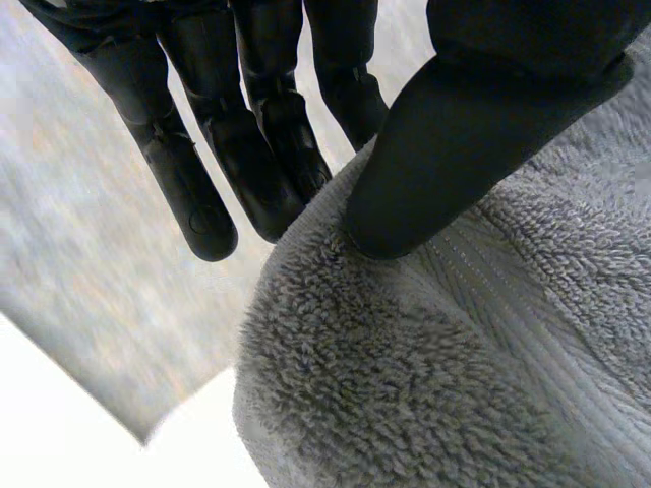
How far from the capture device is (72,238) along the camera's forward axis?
524 millimetres

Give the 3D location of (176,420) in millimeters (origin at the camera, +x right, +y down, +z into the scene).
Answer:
(-228, 263, 603)

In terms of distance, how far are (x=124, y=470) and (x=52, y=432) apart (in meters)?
0.112

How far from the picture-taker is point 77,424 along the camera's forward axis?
493 millimetres

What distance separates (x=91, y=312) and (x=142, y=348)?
86 millimetres

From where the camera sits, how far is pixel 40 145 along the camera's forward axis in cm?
49.4

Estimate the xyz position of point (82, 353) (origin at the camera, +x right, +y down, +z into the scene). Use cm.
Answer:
(-34.1, 14.9, 55.5)

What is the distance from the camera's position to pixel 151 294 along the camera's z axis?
0.565 m

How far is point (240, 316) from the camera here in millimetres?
607

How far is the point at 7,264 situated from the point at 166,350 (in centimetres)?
23.1

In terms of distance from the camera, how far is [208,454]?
486mm

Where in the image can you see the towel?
(437, 367)

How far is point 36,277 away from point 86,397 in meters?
0.177

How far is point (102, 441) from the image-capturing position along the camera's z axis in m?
0.511

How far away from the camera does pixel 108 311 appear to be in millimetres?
554
